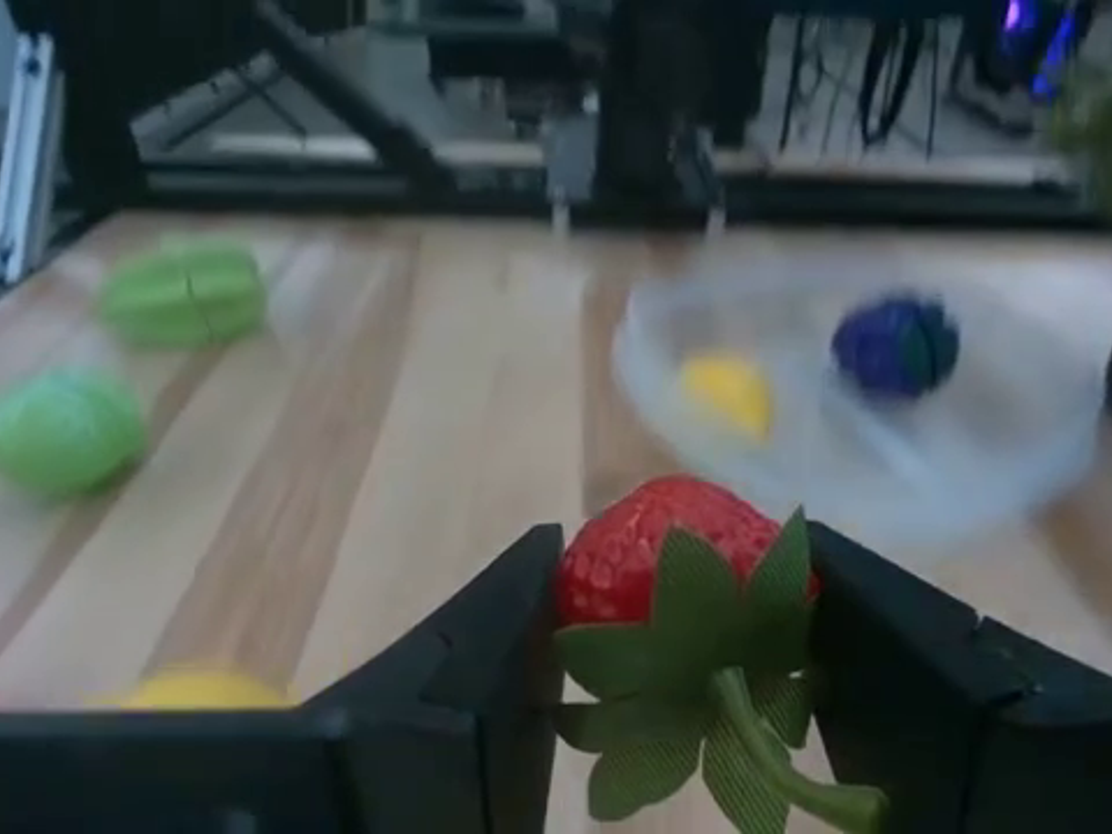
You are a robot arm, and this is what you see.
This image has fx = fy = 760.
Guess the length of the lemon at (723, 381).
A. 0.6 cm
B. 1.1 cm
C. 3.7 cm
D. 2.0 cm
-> C
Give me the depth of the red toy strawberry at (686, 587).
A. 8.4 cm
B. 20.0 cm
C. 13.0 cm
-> A
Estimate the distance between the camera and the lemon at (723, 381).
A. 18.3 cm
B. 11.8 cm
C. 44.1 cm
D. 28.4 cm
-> D
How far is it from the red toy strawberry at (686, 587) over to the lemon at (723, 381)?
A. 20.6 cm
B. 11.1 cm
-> A
